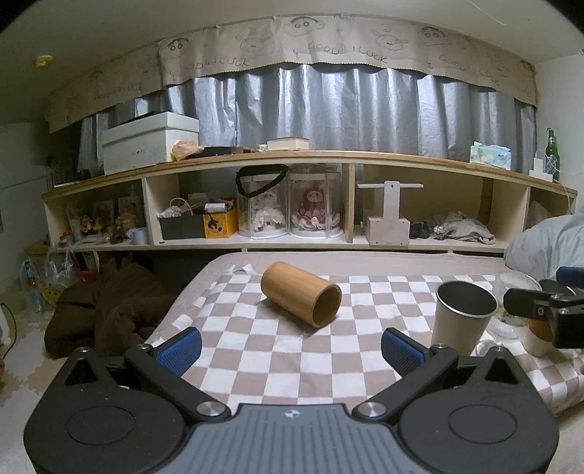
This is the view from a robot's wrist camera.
(1) Do you see a checkered brown-and-white cloth anywhere? Answer in JSON.
Solution: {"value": true}
